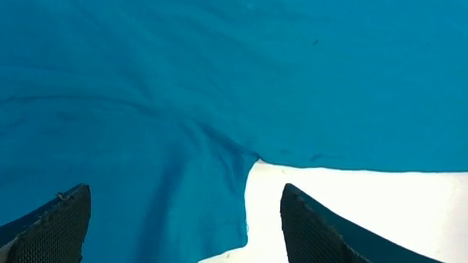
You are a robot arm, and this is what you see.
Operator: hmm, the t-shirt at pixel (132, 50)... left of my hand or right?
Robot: Left
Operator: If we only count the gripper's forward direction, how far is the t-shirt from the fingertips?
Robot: Around 0.11 m
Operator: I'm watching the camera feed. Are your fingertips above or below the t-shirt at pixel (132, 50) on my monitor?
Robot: Below
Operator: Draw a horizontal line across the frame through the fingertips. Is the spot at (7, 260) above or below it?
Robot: Below
